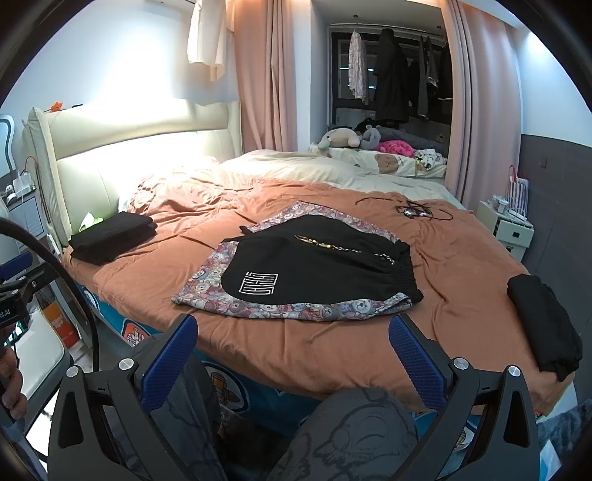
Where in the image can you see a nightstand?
[507, 229]

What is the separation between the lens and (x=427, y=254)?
1.853ft

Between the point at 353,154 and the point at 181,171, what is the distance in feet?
3.860

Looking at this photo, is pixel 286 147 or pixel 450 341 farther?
pixel 286 147

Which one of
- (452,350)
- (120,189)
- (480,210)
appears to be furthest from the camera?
(480,210)

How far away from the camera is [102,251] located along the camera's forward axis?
1.630 feet

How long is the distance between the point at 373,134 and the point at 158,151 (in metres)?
1.503

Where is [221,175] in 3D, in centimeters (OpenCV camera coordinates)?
(-36.5, -38.5, 109.0)

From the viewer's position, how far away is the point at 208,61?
1.161 metres

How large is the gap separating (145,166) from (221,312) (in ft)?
3.566

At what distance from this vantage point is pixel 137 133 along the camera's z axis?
92.5 centimetres

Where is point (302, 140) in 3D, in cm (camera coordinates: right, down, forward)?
(7.0, -85.8, 165.8)

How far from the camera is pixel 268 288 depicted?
1.430ft

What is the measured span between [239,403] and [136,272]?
1.287 feet

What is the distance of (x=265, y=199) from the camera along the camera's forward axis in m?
0.886

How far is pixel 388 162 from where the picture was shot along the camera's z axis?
150.2cm

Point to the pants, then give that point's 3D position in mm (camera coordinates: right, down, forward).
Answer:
(318, 266), at (54, 33, 500)

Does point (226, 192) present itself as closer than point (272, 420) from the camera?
No

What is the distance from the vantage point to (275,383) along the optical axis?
30.5cm

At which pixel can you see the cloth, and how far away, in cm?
(207,285), 44.3 cm
